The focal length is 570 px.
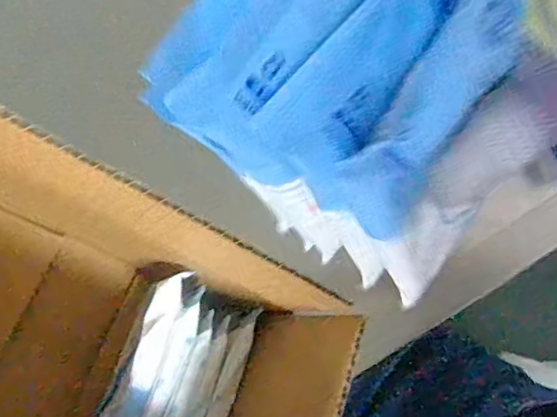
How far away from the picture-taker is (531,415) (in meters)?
0.436

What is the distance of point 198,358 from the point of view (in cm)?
34.2

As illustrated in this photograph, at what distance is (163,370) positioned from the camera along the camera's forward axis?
331mm

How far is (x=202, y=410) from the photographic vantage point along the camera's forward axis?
1.110ft

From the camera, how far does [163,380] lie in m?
0.329

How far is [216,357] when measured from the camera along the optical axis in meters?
0.348

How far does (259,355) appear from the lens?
14.22 inches

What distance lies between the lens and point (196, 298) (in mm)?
349

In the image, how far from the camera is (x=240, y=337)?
356 millimetres
